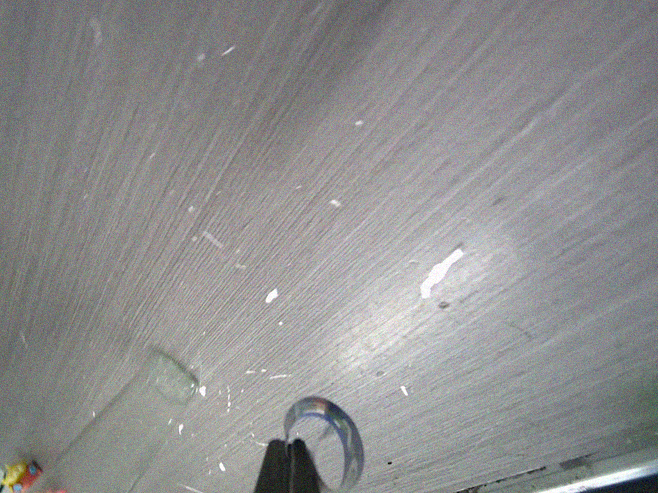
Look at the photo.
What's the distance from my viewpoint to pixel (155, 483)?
41.2 cm

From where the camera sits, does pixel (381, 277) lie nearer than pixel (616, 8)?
no

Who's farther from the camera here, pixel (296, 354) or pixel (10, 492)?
pixel (10, 492)

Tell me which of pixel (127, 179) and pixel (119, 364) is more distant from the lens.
pixel (119, 364)

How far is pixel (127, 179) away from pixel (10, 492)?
78.9 cm

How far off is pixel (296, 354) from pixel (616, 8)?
23.7 cm

